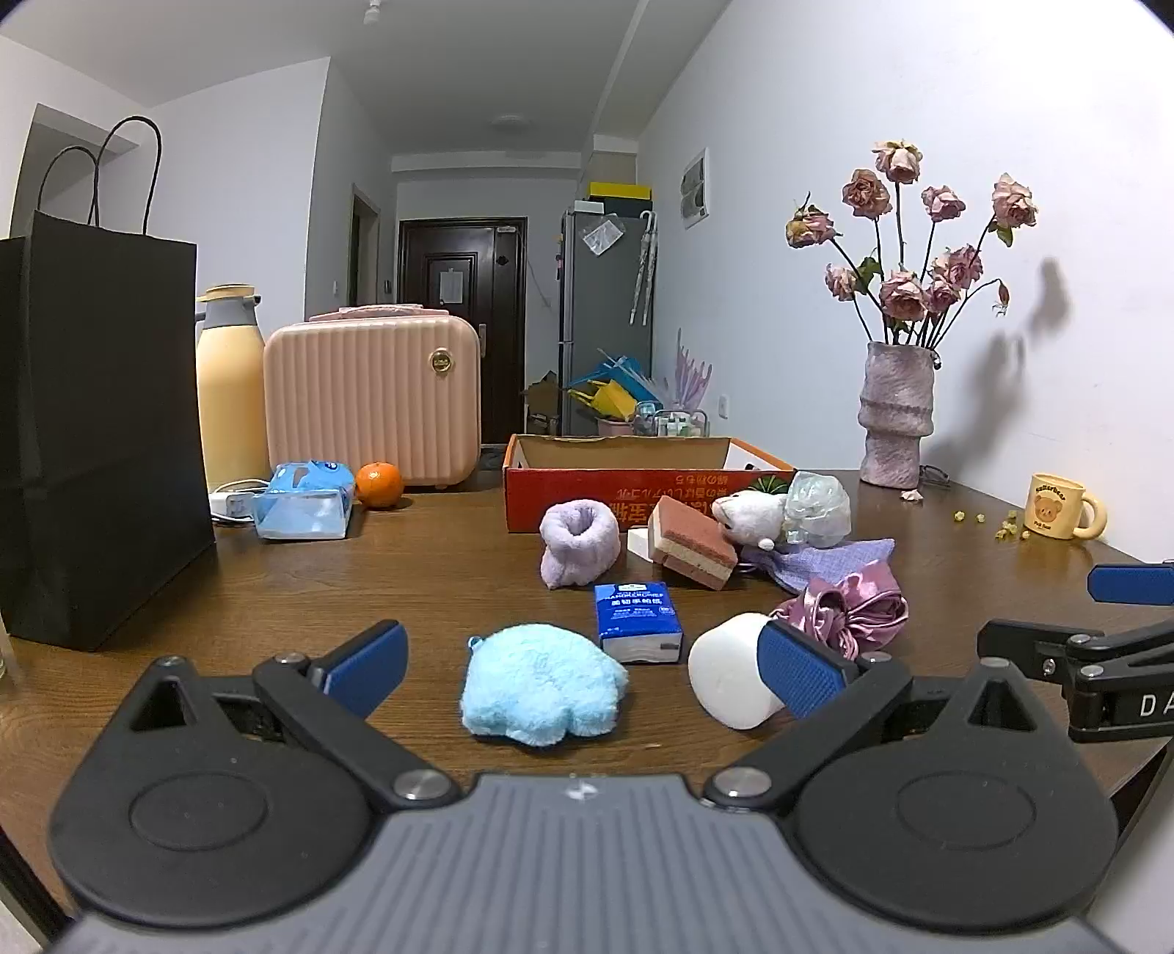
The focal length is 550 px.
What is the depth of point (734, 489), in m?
0.590
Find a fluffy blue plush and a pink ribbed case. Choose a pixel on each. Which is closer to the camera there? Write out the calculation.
Fluffy blue plush: at (540, 684), depth ~ 27.0 cm
Pink ribbed case: at (356, 392), depth ~ 67.6 cm
Compare the depths: 27.0 < 67.6
Closer: fluffy blue plush
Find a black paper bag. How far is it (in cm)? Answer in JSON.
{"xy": [136, 415], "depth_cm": 35.6}
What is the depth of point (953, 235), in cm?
81.9
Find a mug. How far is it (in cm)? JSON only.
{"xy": [1045, 501], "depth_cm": 57.2}
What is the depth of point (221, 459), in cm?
66.8
